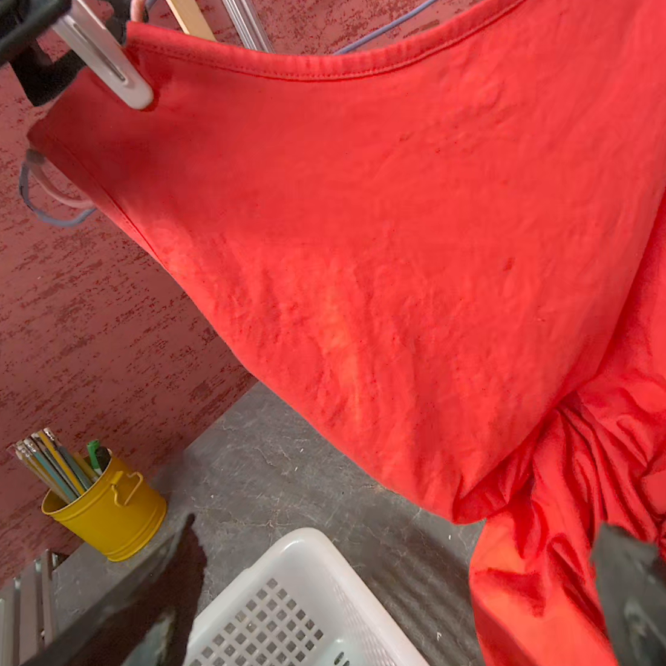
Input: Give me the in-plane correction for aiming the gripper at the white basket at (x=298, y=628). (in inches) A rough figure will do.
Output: 3 to the left, then 12 down
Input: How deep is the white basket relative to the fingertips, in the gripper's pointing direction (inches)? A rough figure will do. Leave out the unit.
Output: 6
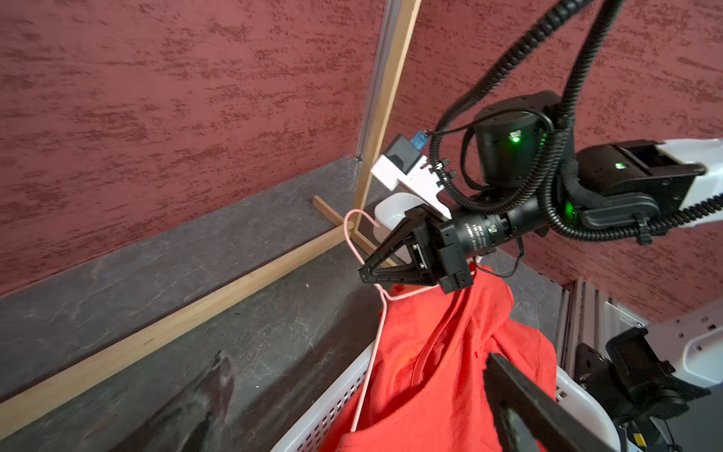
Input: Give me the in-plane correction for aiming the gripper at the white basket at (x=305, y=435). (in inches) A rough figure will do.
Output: 2 to the left, then 8 down
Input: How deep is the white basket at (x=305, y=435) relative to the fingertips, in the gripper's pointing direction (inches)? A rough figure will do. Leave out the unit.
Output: 3
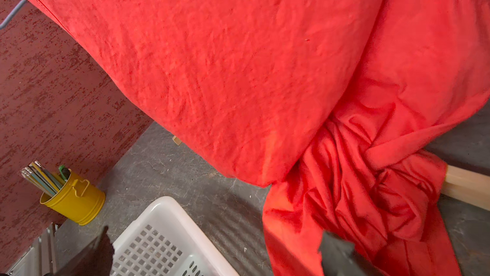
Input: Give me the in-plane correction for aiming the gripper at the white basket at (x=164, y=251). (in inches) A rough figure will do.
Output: 3 to the left, then 9 down
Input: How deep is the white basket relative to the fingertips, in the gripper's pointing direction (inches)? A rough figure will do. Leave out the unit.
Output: 6
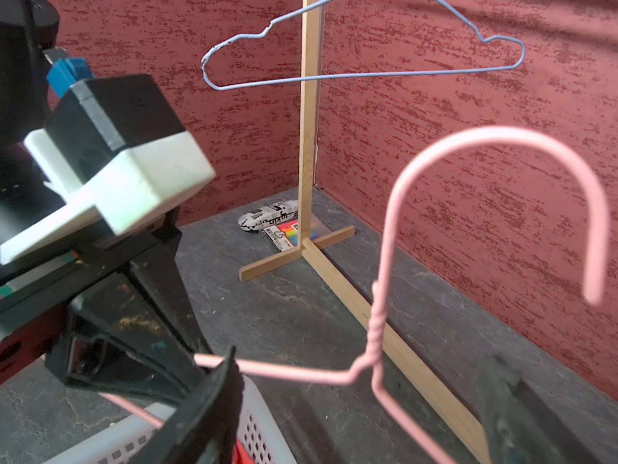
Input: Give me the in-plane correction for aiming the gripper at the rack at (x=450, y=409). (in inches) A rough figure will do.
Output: 5 to the right, then 14 down
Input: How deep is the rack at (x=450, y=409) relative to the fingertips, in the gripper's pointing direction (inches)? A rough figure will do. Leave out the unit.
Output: 9
